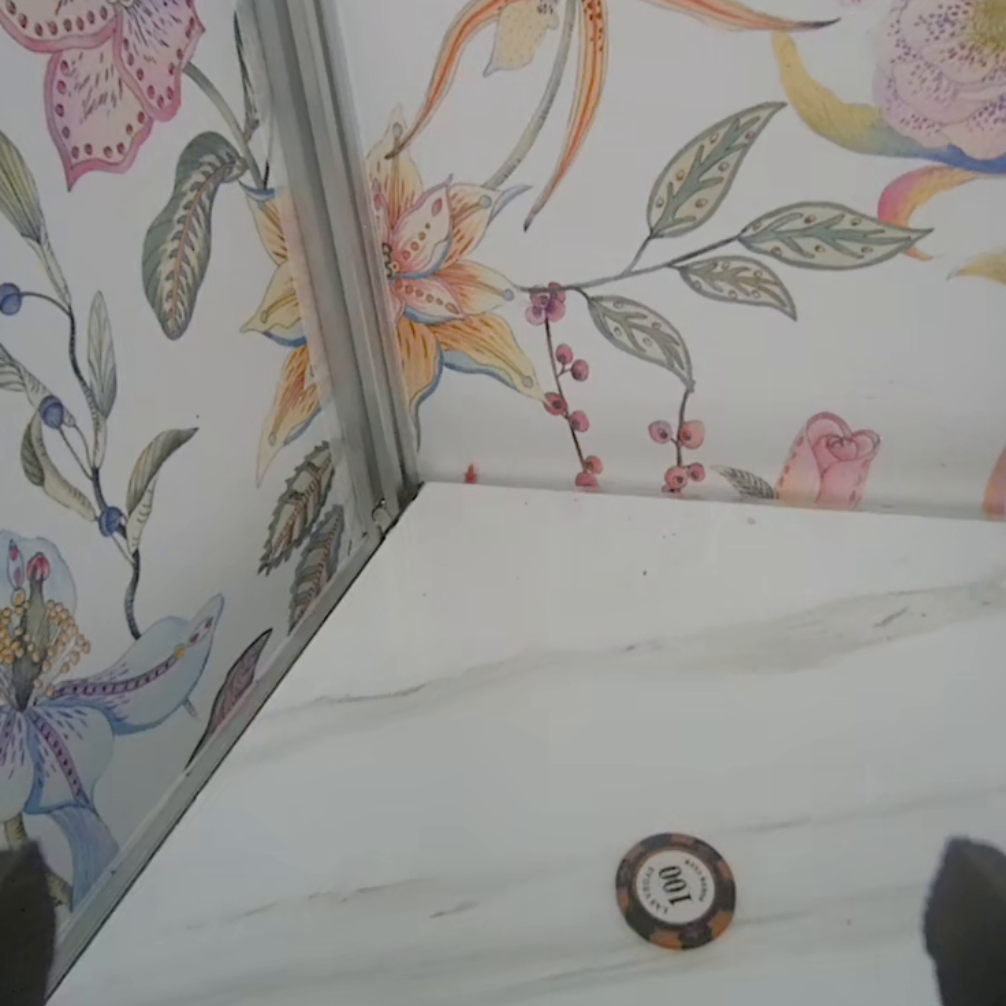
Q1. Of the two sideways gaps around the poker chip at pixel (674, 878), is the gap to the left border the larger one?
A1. Yes

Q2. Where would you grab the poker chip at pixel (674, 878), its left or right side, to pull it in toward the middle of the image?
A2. Left

